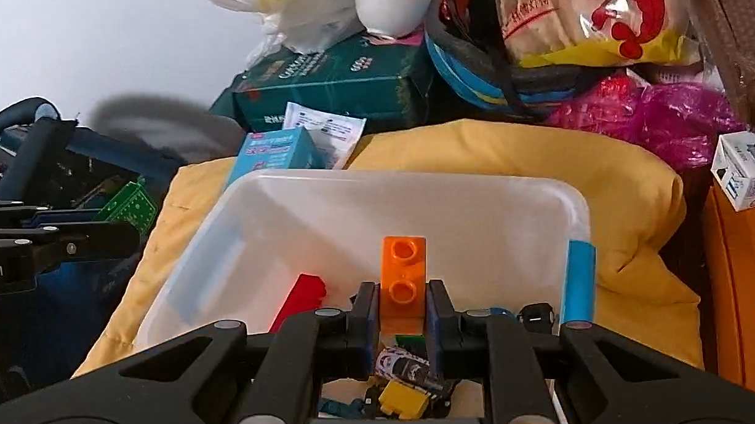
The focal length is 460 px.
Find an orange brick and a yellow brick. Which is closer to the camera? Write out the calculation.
Orange brick: at (403, 278), depth ≈ 13.8 cm
Yellow brick: at (403, 400), depth ≈ 31.6 cm
Depths: 13.8 < 31.6
Answer: orange brick
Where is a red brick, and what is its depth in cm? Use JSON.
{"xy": [301, 296], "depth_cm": 41.3}
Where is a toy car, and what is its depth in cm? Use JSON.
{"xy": [406, 367], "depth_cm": 33.0}
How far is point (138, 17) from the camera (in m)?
0.787
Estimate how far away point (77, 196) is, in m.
0.892
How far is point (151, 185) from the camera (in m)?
0.835
